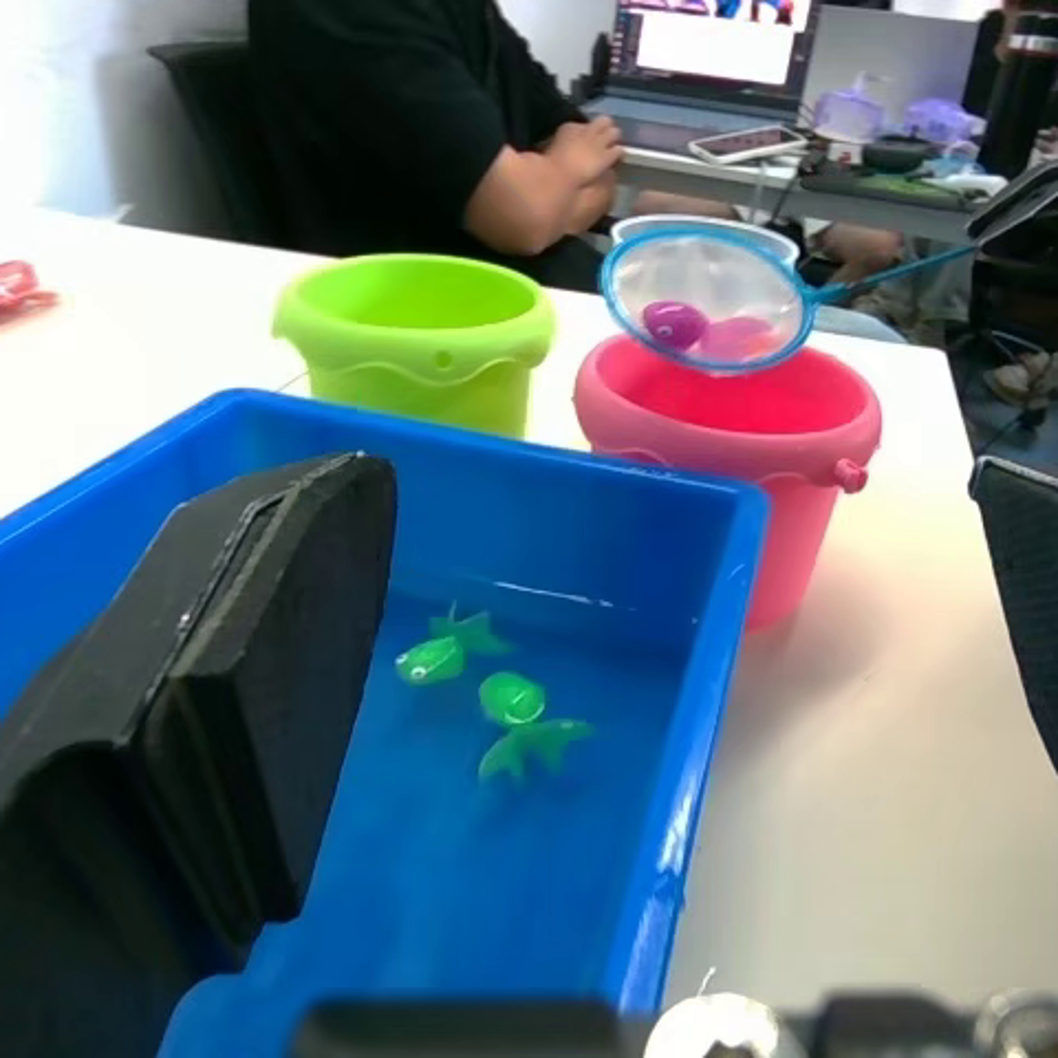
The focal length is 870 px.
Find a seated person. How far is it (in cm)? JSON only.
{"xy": [444, 122], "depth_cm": 90.7}
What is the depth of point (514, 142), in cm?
121.2
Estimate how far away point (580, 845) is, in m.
0.232
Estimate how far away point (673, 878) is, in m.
0.154
